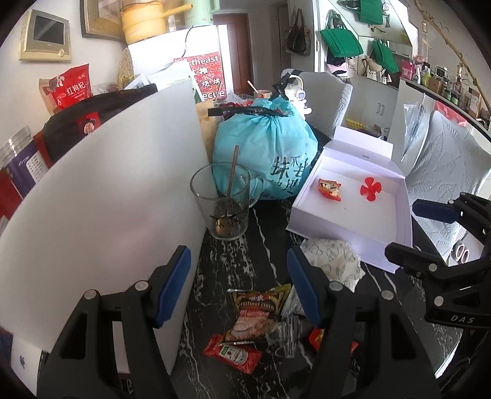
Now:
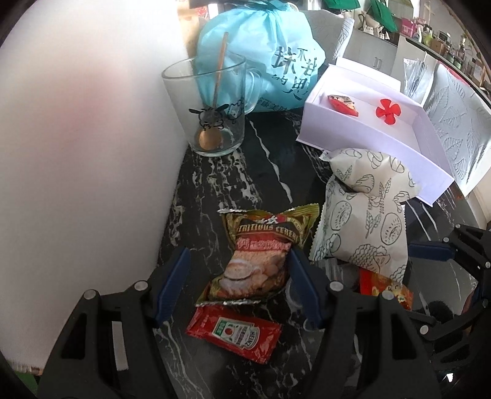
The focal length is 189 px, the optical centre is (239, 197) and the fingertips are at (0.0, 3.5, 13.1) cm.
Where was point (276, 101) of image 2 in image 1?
[274, 194]
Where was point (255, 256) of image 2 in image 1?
[249, 319]
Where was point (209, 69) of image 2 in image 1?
[223, 171]
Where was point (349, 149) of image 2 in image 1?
[315, 247]
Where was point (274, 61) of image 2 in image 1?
[272, 170]
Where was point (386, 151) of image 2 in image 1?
[351, 240]
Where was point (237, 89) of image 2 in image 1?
[243, 191]
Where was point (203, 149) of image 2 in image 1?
[218, 234]
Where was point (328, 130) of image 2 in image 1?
[308, 225]
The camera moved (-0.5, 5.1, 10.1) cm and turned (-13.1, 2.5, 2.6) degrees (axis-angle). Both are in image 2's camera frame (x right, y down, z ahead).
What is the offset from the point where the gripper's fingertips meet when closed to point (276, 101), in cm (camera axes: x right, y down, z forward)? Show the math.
Match in image 1: (274, 194)
Lens distortion: too large to triangulate
Estimated depth: about 24.3 cm
Right of the camera: about 5.3 cm
Down from the camera: about -13.8 cm
From the fingertips = (right, down, depth) - fingertips = (5.3, -13.8, 24.3) - (0.0, 3.5, 13.1) = (5.3, -17.3, 11.2) cm
Between the fingers? no
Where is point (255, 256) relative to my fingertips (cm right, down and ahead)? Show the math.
Match in image 1: (249, 319)
Lens distortion: too large to triangulate
Estimated depth: about 10.9 cm
Right of the camera: about 0.9 cm
Down from the camera: about 3.6 cm
From the fingertips = (right, down, depth) - fingertips = (0.9, 3.6, 10.9) - (0.0, 3.5, 13.1) = (0.9, 0.1, -2.2) cm
Between the fingers? yes
